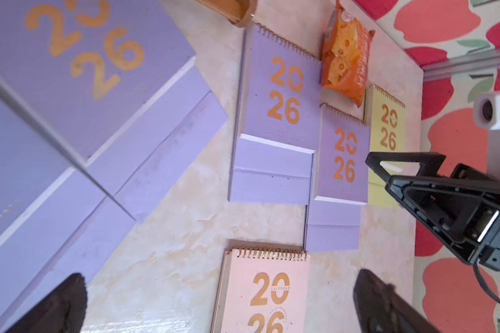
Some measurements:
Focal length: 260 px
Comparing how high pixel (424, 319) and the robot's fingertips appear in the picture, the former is lower.
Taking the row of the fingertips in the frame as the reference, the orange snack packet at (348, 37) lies above it.
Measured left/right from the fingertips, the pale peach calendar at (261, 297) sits 5.9 centimetres to the right.
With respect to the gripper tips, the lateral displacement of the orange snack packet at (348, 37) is 20.5 centimetres to the right.
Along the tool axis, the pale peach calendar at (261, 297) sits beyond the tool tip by 15.1 centimetres.
